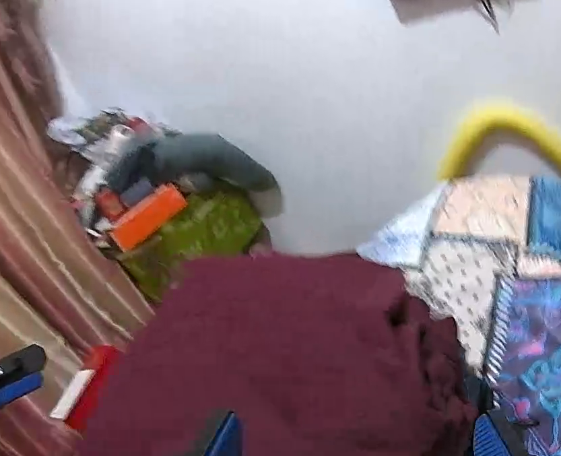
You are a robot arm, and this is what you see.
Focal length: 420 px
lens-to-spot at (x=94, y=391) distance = 98.5 centimetres
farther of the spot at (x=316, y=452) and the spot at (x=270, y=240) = the spot at (x=270, y=240)
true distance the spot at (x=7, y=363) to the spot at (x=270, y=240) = 157.7 centimetres
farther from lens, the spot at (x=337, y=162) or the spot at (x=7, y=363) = the spot at (x=337, y=162)
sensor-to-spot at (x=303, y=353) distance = 23.2 centimetres
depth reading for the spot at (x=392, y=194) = 142.5 centimetres
